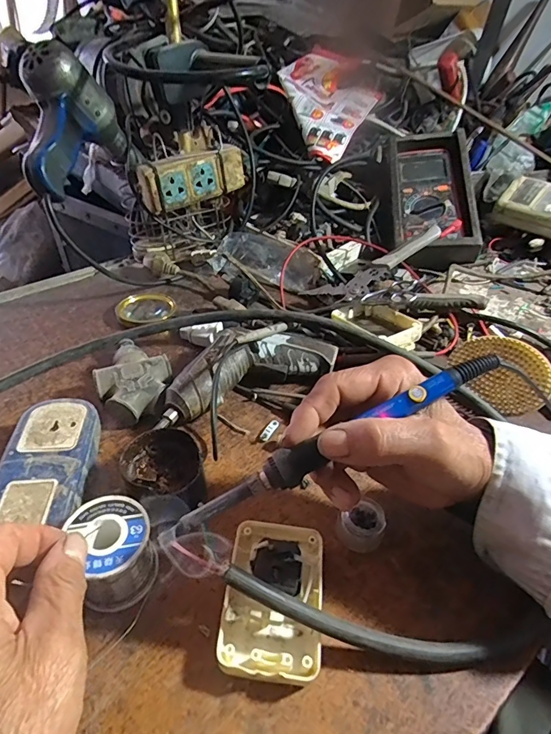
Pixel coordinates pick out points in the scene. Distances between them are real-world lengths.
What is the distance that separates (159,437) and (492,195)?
67.7cm

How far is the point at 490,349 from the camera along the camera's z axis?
43.1 centimetres

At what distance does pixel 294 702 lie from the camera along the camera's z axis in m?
0.241

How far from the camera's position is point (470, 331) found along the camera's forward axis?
49.6 cm

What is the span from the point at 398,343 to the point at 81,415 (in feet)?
1.004

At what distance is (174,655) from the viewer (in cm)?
25.5

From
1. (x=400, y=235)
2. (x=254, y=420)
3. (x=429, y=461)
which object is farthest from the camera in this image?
(x=400, y=235)

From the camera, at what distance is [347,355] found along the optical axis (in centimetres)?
46.2

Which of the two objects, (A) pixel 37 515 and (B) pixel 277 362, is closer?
(A) pixel 37 515

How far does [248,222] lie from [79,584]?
53.5cm

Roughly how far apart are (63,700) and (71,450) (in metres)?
0.188

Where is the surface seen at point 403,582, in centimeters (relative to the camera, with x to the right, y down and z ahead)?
(8.8, 14.8, 29.5)

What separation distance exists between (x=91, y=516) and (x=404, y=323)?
360mm

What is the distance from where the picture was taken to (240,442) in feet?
1.239

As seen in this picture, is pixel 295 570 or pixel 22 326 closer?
pixel 295 570

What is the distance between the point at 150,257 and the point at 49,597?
1.506 ft

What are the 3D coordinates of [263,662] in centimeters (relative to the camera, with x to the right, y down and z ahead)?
(-0.7, 16.7, 24.3)

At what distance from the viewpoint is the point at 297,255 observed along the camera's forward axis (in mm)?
583

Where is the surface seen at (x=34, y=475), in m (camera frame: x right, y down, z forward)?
(-0.171, 0.077, 0.305)

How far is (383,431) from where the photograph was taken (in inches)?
8.71

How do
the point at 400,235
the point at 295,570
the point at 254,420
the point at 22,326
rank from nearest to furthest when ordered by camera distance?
the point at 295,570 → the point at 254,420 → the point at 22,326 → the point at 400,235

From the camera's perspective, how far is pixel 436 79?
2.749ft
